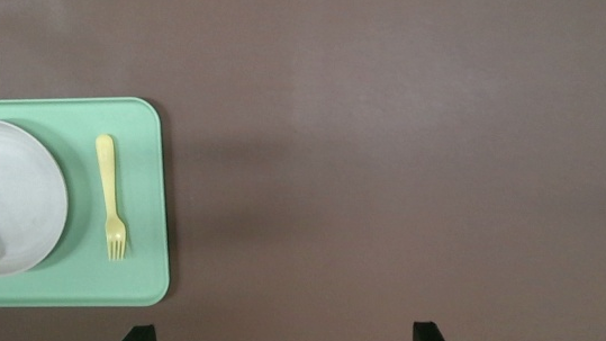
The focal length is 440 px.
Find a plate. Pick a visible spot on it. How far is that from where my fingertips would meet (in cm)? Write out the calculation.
Where the fingertips would meet: at (285, 329), depth ≈ 16.4 cm
Plate: at (15, 179), depth ≈ 54.7 cm
Ahead = object depth - fingertip depth = 54.7 - 16.4 = 38.3 cm
Right of the fingertips ≈ -36.9 cm
Down from the fingertips ≈ -4.8 cm
Total distance = √(ahead² + right² + down²) = √(38.3² + (-36.9)² + (-4.8)²) = 53.4 cm
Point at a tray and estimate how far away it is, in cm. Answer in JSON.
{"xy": [78, 276], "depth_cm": 56.2}
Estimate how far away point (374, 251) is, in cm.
55.0
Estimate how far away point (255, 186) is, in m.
0.545
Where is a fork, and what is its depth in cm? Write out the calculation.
Location: (115, 227)
Edges: (104, 134), (118, 260)
Size in pixels = √((118 - 104)² + (260 - 134)²) = 127 px
Physical size ≈ 16.2 cm
Depth = focal length × physical size / size in pixels = 440 × 16.2 / 127 = 56.1 cm
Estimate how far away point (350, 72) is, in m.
0.525
